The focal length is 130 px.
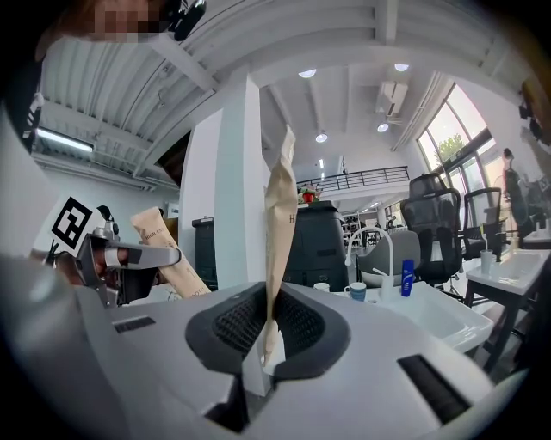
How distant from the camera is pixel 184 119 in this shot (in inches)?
49.88

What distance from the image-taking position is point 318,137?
16.428 feet

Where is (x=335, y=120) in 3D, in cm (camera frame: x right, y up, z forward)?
(262.4, 417.7, 449.0)

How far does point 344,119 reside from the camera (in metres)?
4.35

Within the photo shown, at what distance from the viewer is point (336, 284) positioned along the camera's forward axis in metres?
0.72

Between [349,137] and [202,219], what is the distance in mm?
6828

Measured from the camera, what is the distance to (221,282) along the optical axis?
2.081 ft

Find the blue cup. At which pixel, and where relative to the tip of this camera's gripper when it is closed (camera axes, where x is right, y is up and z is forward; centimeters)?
[355,292], offset (36.7, -27.9, 36.9)

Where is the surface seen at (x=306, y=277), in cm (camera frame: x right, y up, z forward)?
(20.3, -37.5, 76.9)

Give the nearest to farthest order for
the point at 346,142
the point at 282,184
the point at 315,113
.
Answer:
the point at 282,184 < the point at 315,113 < the point at 346,142

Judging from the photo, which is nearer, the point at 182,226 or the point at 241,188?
the point at 241,188

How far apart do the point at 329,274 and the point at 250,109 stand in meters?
1.29

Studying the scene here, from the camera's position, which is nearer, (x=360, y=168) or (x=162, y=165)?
(x=162, y=165)

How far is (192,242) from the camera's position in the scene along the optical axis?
1.26 m

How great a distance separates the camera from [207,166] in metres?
1.54

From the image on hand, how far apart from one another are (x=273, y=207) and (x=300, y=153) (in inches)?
278.58

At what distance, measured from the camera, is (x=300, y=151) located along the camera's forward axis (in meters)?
6.12

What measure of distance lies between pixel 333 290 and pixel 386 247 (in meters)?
0.42
